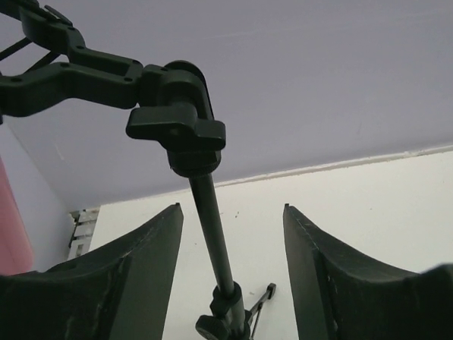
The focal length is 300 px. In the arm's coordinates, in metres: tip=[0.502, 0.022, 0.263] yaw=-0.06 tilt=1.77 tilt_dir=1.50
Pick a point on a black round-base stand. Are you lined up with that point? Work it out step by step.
Black round-base stand: at (230, 332)
Spot straight below the gripper: (243, 296)
Error right in the image ≈ -0.011 m
Error up in the image ≈ -0.012 m
Image right, in the arm's axes = (cos(yaw), sin(yaw)) = (cos(-0.06), sin(-0.06)) = (0.998, -0.060)
Image up, in the arm's axes = (-sin(yaw), cos(yaw)) = (0.060, 0.998)
Move = error right × image right + error up × image up = -0.011 × (0.998, -0.060) + (-0.012) × (0.060, 0.998) = (-0.012, -0.011) m
New position = tip + move = (0.502, 0.022) + (-0.012, -0.011) = (0.490, 0.011) m
Distance to move = √((-0.012)² + (-0.011)²) = 0.016 m
Lined up (within 0.02 m)? 0.016 < 0.02, so yes
